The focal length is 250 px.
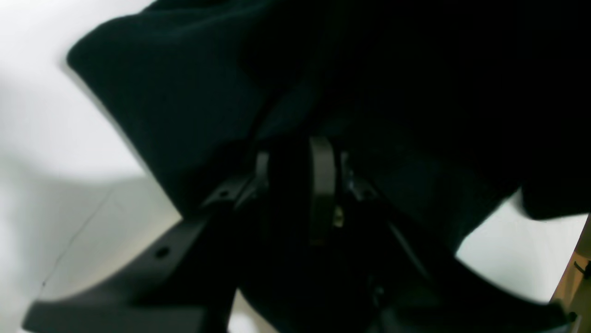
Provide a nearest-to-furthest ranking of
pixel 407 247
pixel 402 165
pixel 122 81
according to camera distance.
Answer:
pixel 407 247
pixel 122 81
pixel 402 165

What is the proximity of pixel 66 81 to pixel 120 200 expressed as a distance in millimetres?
58

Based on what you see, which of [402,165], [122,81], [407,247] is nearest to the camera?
[407,247]

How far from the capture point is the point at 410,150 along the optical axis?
0.489 feet

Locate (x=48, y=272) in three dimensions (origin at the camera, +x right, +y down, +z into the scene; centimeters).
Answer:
(-11.4, 4.6, 11.1)

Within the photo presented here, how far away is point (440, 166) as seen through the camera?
0.503 ft

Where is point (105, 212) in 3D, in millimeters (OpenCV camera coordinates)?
(-91, 20, 116)

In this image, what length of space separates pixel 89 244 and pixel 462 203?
0.669 ft

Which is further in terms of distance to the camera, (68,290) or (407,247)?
(68,290)

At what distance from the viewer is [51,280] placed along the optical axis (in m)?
0.11

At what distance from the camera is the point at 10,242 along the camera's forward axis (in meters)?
0.11

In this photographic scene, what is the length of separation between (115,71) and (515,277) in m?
0.29

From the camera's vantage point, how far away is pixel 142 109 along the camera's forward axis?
0.11m

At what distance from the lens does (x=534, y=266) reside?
201 millimetres

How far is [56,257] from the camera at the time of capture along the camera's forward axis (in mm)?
111

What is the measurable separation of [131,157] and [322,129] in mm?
94

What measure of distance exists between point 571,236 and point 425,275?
263mm

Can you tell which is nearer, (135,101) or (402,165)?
(135,101)

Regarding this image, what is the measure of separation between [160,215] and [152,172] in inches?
0.87

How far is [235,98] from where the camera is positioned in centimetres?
11.9

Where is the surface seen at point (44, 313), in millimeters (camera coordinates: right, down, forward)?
(-44, 25, 42)

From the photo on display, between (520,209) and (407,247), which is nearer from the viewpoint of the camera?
(407,247)

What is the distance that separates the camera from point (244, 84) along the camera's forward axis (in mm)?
120
